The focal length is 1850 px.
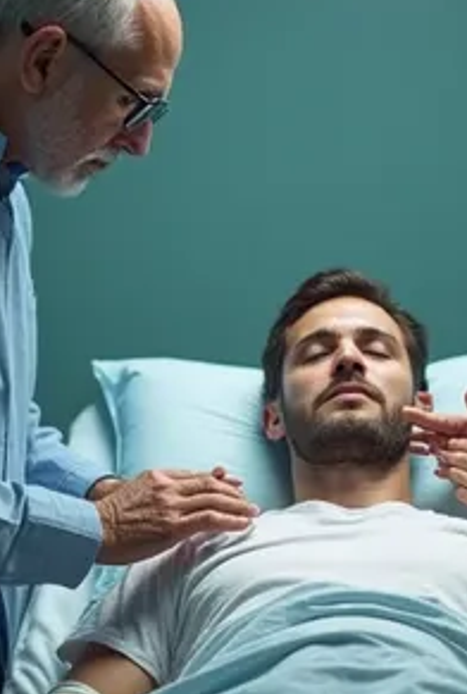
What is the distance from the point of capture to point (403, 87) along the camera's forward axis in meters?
2.88

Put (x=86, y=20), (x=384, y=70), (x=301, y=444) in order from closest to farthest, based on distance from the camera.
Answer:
(x=86, y=20)
(x=301, y=444)
(x=384, y=70)

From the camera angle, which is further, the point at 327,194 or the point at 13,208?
the point at 327,194

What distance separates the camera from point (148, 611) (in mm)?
2136

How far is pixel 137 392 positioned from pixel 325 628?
998 mm

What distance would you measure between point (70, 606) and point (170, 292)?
76 cm

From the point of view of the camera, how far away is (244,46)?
2.88 meters

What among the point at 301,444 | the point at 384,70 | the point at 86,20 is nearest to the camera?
the point at 86,20

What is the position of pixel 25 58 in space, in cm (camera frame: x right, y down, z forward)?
(-22, -30, 195)

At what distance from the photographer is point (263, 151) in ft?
9.47

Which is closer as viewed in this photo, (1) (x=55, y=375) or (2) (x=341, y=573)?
(2) (x=341, y=573)

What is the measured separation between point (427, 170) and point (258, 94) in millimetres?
288

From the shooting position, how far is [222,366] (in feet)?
9.33

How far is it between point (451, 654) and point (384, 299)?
911 millimetres

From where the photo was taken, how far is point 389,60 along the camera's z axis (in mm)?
2878

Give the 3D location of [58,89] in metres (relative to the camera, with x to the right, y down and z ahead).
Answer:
(-0.18, -0.27, 1.96)

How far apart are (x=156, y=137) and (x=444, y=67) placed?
0.46 m

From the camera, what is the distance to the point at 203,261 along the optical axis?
2.90 metres

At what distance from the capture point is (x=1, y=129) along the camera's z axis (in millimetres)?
2013

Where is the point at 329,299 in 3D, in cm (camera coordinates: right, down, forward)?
(13, -7, 254)

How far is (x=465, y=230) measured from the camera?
288cm

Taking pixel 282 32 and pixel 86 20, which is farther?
pixel 282 32

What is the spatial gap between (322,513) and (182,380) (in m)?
0.49
